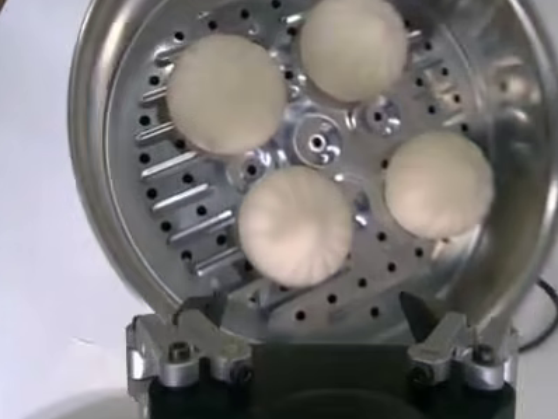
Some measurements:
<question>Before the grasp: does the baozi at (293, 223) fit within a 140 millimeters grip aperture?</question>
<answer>yes</answer>
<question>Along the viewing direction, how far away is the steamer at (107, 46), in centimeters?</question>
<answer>25.2 centimeters</answer>
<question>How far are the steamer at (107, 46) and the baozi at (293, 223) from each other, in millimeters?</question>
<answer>143 millimeters</answer>
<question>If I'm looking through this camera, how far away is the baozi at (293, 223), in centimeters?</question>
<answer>26.8 centimeters</answer>
